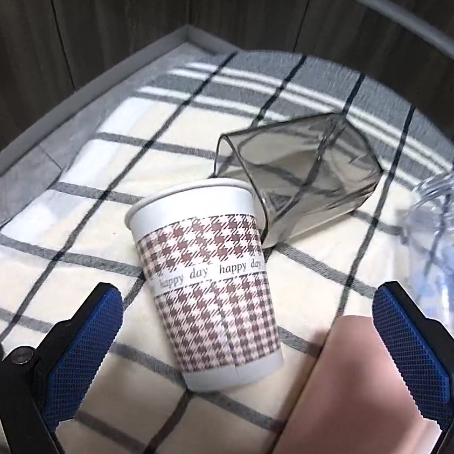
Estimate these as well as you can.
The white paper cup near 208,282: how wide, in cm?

5.7

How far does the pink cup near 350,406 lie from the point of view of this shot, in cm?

12.0

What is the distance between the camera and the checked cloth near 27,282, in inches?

6.9

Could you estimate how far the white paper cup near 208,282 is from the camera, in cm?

14.0

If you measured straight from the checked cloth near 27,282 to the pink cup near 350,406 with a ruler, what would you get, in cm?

19.9

